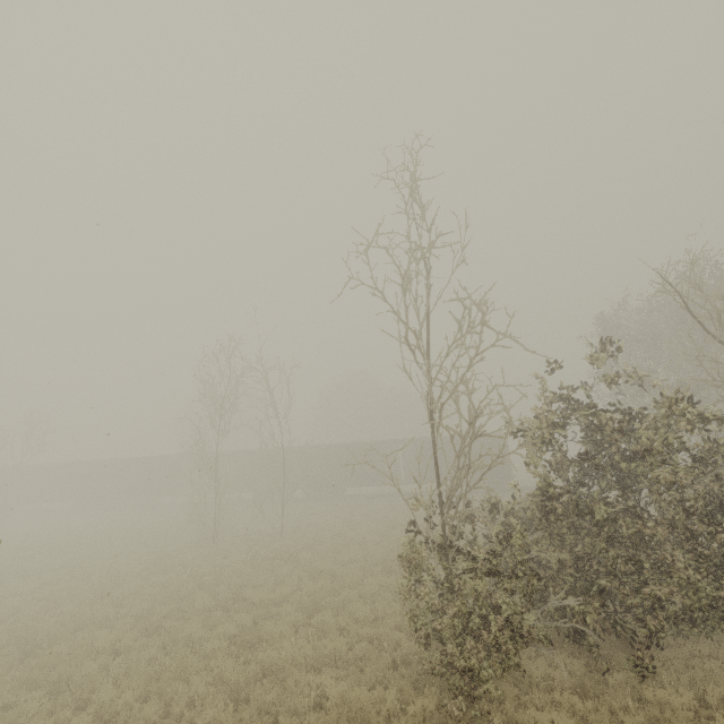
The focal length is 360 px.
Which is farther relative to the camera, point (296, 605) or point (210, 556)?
point (210, 556)

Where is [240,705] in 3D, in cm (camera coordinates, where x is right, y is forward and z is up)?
(-262, 780, -740)

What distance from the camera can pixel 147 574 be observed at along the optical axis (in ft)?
51.3

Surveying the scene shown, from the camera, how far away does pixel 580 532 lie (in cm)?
859

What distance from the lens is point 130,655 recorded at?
9.48 m

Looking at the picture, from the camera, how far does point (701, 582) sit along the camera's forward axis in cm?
683

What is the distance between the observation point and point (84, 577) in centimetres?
1655

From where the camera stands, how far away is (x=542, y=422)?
7898mm

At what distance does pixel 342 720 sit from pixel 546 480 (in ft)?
19.6

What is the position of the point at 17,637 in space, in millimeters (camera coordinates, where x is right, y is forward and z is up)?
(-10445, 10977, -8352)

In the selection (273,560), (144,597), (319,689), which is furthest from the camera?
(273,560)

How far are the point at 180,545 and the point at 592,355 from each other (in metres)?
21.6

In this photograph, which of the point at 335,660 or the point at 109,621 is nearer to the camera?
the point at 335,660

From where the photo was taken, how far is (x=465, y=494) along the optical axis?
712 cm

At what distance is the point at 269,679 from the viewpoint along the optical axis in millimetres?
8312

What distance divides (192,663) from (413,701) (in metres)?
5.63

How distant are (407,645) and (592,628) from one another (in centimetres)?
422

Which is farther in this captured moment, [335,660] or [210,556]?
[210,556]

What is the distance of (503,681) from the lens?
24.0 feet

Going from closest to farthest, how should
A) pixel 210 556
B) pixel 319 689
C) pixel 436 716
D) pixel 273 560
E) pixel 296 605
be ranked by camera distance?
pixel 436 716
pixel 319 689
pixel 296 605
pixel 273 560
pixel 210 556

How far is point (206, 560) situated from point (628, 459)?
1830cm

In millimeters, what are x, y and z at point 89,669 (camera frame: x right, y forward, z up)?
(-6606, 8789, -7457)
